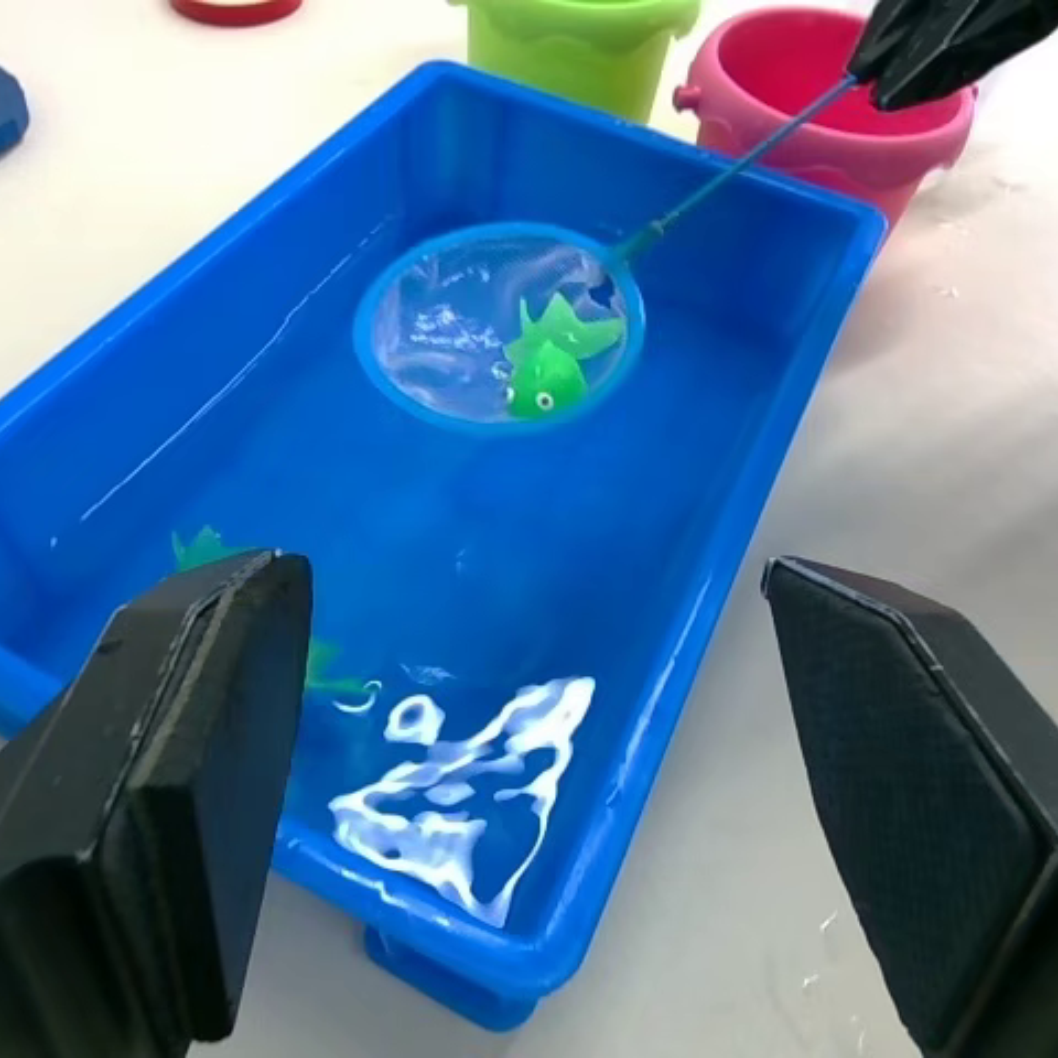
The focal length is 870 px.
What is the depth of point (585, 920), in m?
0.151
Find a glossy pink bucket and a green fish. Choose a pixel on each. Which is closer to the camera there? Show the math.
Glossy pink bucket: pixel (732, 93), depth ≈ 31.8 cm
Green fish: pixel (547, 380), depth ≈ 22.7 cm
Depths: 22.7 < 31.8
Closer to the camera: green fish
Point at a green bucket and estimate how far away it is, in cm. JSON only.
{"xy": [596, 54], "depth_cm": 32.3}
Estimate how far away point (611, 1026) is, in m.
0.190
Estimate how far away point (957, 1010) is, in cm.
6.3
